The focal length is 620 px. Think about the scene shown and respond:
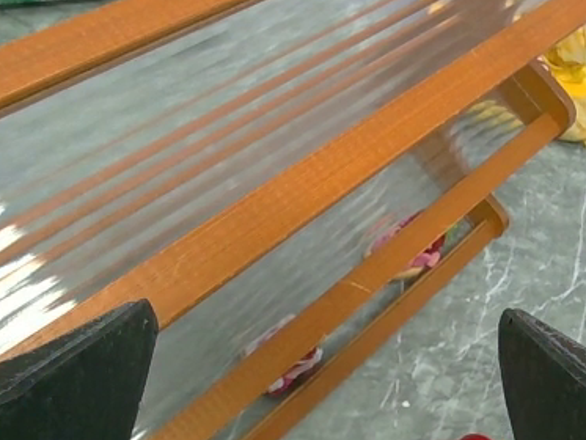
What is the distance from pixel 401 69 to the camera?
27.2cm

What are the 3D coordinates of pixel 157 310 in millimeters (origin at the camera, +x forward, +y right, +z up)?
(190, -41, -28)

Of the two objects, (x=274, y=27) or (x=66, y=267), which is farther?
(x=274, y=27)

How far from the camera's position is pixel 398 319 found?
0.513 m

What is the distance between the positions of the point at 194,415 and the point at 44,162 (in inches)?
6.09

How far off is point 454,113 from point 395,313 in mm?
288

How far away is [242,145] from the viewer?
23.5 cm

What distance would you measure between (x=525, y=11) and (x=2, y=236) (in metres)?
0.264

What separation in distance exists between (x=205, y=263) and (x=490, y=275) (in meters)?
0.447

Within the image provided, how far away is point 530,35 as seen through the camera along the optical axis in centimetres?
28.8

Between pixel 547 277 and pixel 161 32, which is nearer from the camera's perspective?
pixel 161 32

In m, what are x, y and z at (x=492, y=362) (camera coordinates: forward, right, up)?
(0.549, 0.184, -0.131)

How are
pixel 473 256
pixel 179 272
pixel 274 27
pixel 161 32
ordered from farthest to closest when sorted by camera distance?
pixel 473 256
pixel 274 27
pixel 161 32
pixel 179 272

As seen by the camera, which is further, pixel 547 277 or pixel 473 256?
pixel 547 277

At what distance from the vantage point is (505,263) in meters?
0.596

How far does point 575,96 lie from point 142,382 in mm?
664

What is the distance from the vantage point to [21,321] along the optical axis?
7.63 inches

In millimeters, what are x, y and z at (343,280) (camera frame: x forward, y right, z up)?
(360, 30, -36)

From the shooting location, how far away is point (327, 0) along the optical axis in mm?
270

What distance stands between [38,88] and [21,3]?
39.5 centimetres

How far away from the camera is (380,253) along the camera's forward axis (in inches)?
14.78

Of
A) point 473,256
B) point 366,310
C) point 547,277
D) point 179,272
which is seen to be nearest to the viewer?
point 179,272

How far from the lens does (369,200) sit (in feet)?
1.892
